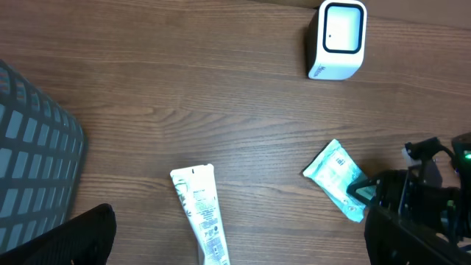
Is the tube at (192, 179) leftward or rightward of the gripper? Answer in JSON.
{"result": "left"}
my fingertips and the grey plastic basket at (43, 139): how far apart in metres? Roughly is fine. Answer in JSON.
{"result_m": 0.28}
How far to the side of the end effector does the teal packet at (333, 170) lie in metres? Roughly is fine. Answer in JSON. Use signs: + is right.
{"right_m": 0.17}
